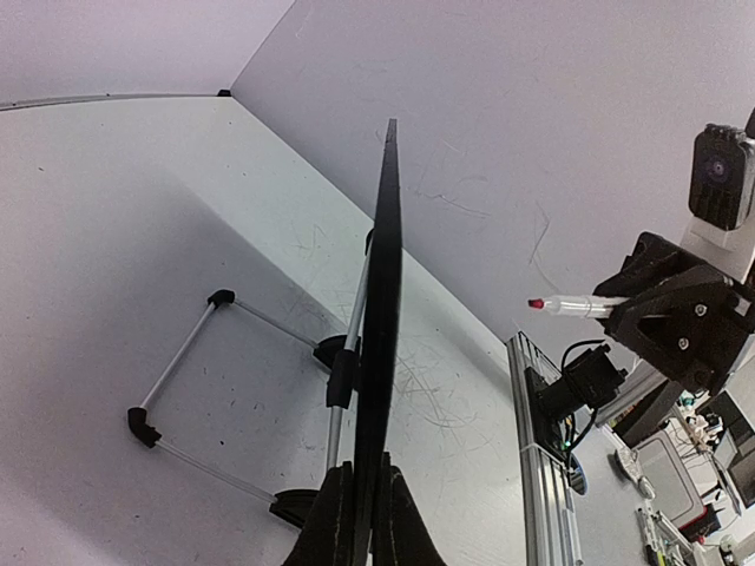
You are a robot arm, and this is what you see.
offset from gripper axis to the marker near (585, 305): Right 10 cm and up 1 cm.
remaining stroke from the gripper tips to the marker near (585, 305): 8 cm.
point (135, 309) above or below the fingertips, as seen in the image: Above.
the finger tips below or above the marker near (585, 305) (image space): Below.
